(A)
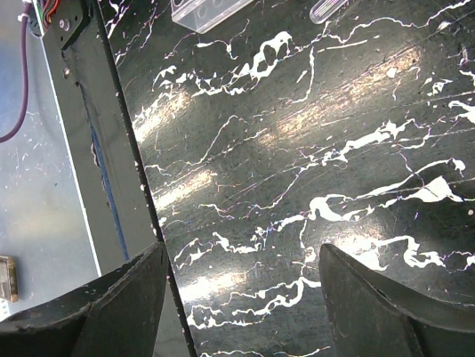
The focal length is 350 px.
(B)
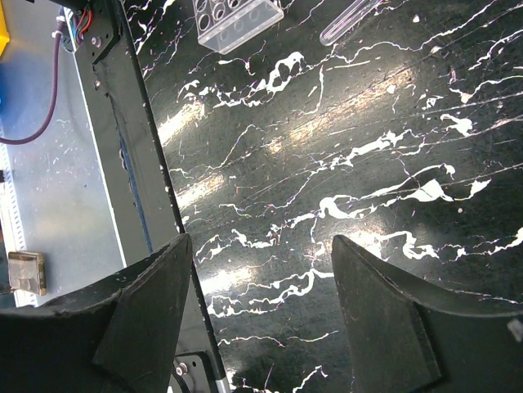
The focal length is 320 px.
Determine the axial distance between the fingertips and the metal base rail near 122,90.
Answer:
30.3 cm.
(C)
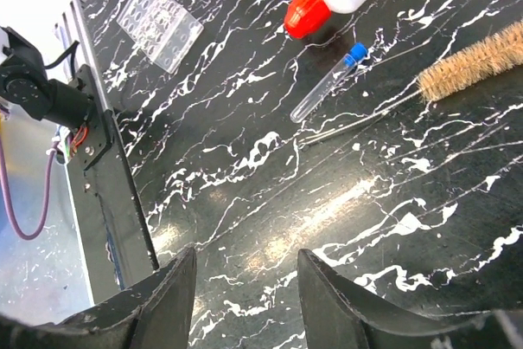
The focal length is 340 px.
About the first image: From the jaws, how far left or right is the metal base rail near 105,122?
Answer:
Left: 16.3 cm.
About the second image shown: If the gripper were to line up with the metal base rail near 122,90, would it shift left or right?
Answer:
Left.
